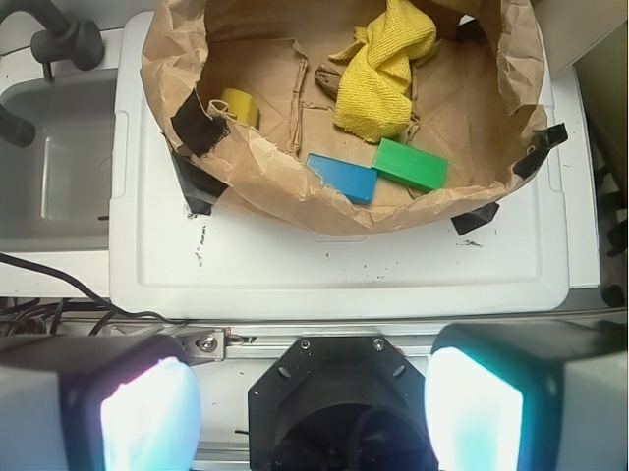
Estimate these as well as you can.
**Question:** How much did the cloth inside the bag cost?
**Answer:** The price of the cloth cannot be determined from the photo.

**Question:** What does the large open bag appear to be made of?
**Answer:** Brown paper

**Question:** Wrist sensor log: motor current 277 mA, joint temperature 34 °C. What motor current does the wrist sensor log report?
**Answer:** 277 mA

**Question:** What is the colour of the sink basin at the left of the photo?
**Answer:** Grey

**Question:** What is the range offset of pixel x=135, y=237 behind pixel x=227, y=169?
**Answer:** It's 10.6 cm deeper.

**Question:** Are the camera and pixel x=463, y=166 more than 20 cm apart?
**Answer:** yes

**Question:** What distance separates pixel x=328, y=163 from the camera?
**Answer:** Somewhere near 27.0 cm.

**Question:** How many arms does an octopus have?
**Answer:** An octopus has eight arms.

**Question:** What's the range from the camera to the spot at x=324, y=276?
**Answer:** It's 28.0 cm away.

